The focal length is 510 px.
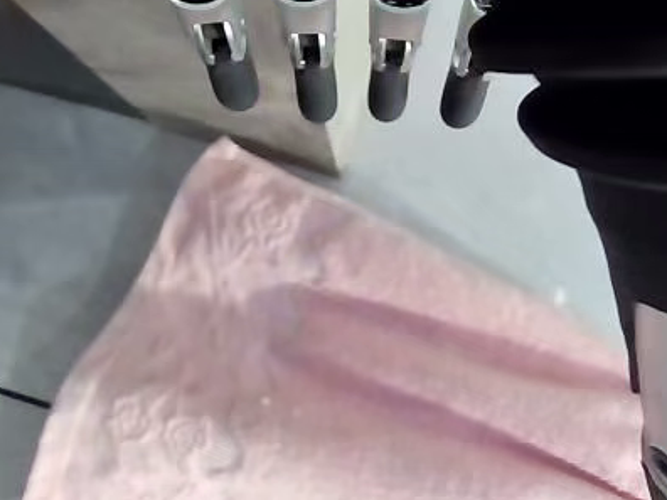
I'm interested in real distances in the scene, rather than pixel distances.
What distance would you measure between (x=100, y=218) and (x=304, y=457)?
22.9 centimetres

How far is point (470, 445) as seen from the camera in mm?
281

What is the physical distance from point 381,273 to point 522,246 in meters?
0.12

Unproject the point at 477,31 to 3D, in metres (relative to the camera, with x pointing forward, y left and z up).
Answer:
(0.064, -0.019, 0.029)

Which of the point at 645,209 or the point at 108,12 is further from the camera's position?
the point at 108,12

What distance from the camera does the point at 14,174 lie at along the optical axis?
1.287 feet

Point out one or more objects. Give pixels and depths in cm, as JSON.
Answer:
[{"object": "towel", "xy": [356, 436], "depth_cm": 28.3}]

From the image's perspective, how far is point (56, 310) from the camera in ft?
1.23

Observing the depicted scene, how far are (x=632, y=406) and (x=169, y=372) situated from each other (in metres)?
0.26

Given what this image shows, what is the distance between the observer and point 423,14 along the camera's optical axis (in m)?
0.11

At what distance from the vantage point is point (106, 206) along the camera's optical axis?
15.14 inches

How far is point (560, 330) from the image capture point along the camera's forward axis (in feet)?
0.98

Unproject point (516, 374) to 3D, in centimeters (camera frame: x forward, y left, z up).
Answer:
(29.4, -10.5, -7.1)

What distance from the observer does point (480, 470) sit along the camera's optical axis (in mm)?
276

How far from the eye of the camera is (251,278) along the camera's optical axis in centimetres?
32.4

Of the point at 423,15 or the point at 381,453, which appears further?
the point at 381,453

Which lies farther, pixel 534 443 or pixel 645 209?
pixel 534 443

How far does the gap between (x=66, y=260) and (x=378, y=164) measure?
23.9 cm
